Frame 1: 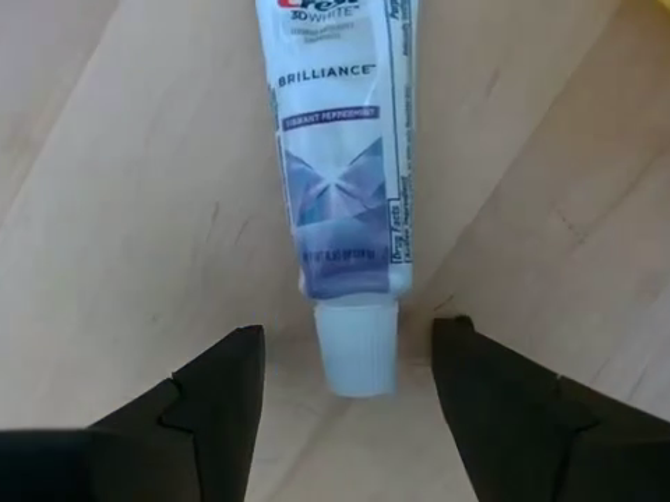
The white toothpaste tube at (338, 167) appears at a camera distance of 7.7 cm.
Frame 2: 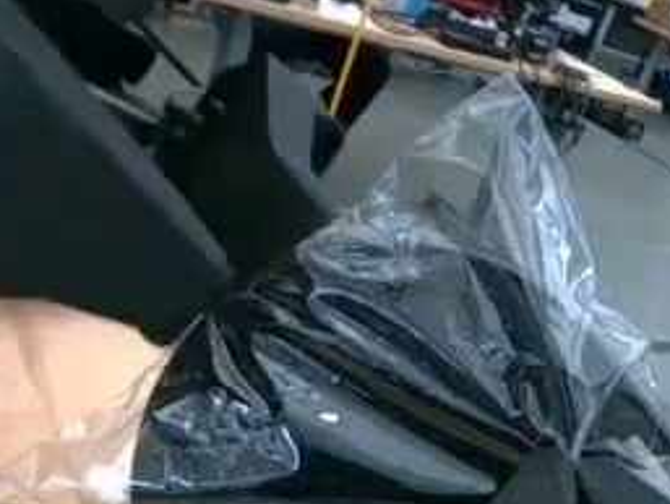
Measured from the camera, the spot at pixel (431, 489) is 10.5 cm away.
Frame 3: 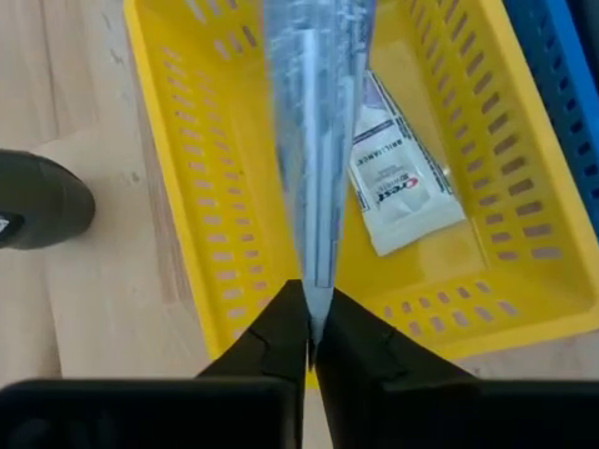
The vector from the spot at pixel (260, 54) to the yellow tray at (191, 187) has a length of 8.1 cm.
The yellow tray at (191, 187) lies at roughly 13.9 cm from the camera.
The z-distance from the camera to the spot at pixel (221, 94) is 18.4 cm.
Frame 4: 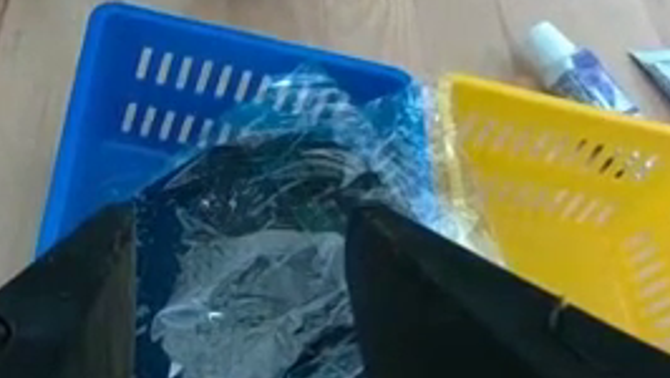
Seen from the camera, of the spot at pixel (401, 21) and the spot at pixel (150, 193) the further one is the spot at pixel (401, 21).
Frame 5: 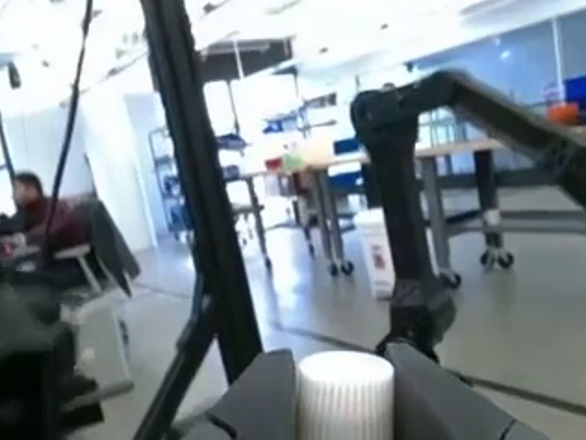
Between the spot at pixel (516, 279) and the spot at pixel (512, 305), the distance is 51.3 cm.
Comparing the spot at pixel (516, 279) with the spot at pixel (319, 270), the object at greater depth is the spot at pixel (319, 270).
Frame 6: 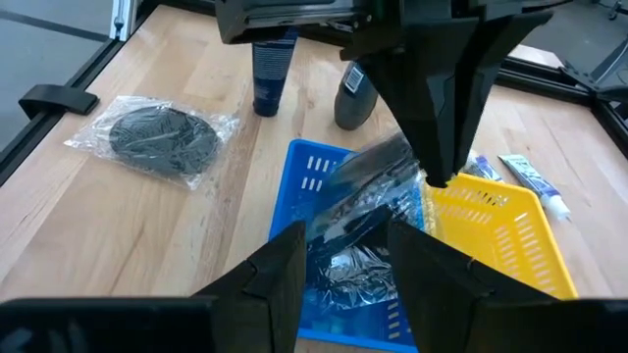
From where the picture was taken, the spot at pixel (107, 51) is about 37.1 cm away.
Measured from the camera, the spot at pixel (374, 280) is 20.1 cm away.
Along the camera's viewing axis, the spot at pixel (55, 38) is 159.1 cm out.
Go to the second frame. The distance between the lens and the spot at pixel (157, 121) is 19.2 cm.
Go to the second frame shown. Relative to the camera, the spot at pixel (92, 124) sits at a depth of 10.9 cm.
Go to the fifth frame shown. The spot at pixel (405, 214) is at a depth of 71.5 cm.
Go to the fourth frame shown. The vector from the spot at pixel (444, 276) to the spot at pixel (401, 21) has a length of 32.2 cm.
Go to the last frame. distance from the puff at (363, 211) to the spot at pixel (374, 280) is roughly 5.1 cm
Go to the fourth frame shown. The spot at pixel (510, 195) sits 33.6 cm from the camera.
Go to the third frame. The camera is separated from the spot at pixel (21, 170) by 15.5 cm.
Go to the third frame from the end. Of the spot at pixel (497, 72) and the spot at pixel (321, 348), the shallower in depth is the spot at pixel (321, 348).
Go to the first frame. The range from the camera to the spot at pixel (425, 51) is 9.4 cm.
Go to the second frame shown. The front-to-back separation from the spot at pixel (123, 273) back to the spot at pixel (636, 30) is 504.9 cm.
